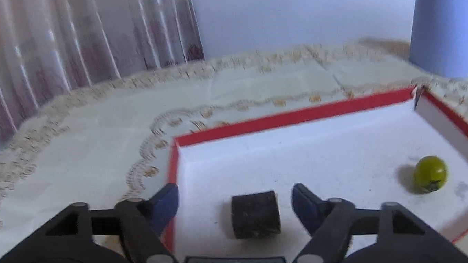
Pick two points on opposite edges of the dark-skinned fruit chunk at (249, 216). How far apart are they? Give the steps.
Physical size ≈ 3.3 cm
Opposite edges: (231, 219), (279, 212)
Apparent size = √((279 - 231)² + (219 - 212)²) = 49 px
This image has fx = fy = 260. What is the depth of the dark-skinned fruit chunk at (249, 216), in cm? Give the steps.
Distance = focal length · physical size / apparent size = 260 · 3.3 / 49 = 17.5 cm
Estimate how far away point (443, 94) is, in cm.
31.4
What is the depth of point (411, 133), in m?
0.25
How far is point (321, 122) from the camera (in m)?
0.27
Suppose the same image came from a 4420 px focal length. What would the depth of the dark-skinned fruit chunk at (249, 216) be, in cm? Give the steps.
Distance = focal length · physical size / apparent size = 4420 · 3.3 / 49 = 297.7 cm
